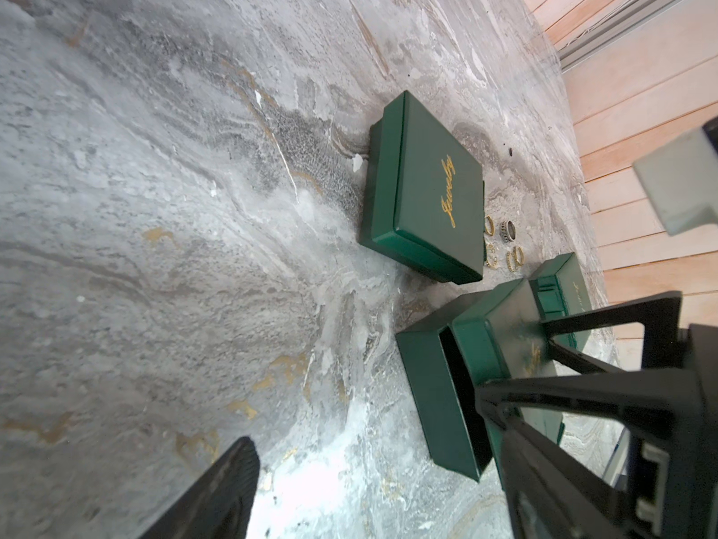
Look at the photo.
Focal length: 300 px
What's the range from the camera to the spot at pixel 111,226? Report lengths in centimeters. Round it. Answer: The camera is 11 centimeters from the spot at pixel 111,226.
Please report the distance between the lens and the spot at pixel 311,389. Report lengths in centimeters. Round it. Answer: The camera is 14 centimeters from the spot at pixel 311,389.
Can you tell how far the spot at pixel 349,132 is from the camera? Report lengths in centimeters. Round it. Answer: Around 19 centimeters.
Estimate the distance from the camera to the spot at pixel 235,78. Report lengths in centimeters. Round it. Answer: About 15 centimeters from the camera.
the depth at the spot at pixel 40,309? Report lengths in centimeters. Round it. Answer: 9 centimeters, roughly.
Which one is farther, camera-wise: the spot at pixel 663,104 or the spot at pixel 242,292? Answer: Looks like the spot at pixel 663,104.
